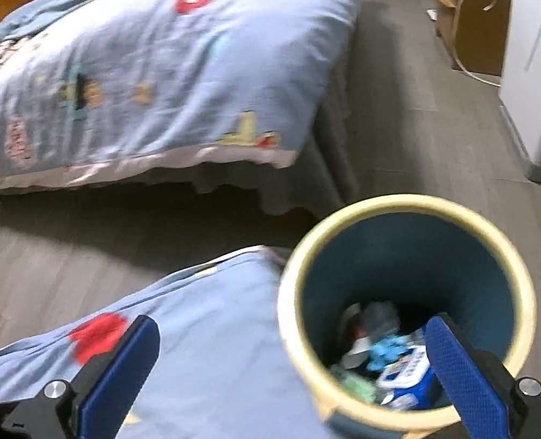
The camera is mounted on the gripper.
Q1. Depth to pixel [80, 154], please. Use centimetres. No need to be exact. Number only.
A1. 61

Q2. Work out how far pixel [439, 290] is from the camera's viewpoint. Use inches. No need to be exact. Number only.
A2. 16

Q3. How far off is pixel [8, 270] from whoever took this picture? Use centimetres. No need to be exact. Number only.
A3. 84

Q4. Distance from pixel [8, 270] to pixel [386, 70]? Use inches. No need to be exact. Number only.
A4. 61

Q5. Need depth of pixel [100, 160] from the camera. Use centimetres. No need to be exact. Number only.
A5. 58

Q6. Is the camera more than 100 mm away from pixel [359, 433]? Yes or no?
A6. Yes

